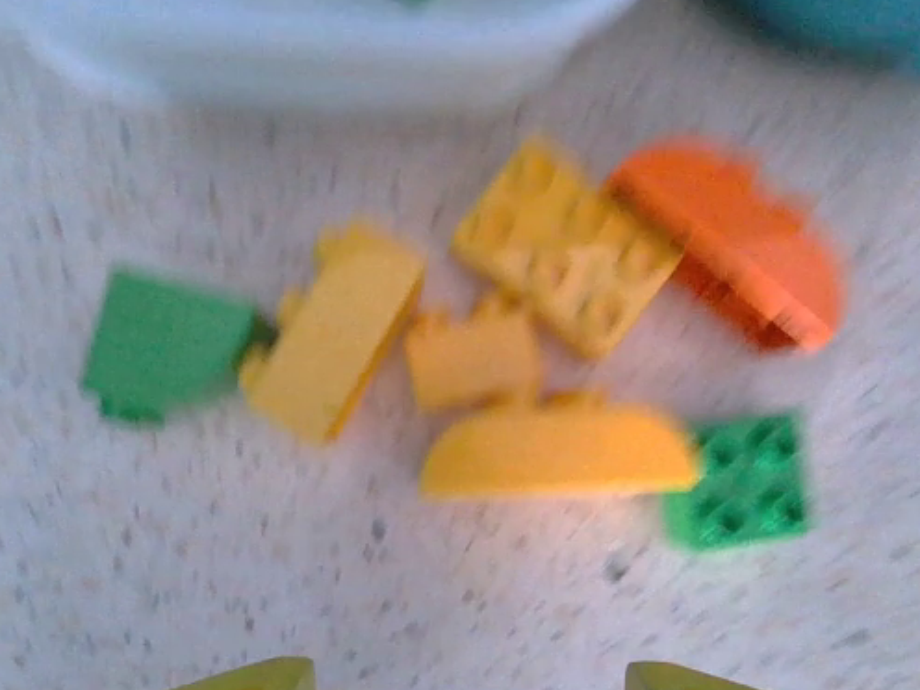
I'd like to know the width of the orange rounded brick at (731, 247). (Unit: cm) About 2.8 cm, judging by the image.
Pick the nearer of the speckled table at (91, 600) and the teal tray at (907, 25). The teal tray is closer.
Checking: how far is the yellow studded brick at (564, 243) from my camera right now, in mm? I'd estimate 172 mm.
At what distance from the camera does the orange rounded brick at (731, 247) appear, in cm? I'd estimate 16.3 cm.
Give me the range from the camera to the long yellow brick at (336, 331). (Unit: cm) 15.6 cm, roughly.
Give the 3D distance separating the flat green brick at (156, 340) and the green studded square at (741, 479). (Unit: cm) Around 13.9 cm, point to point.
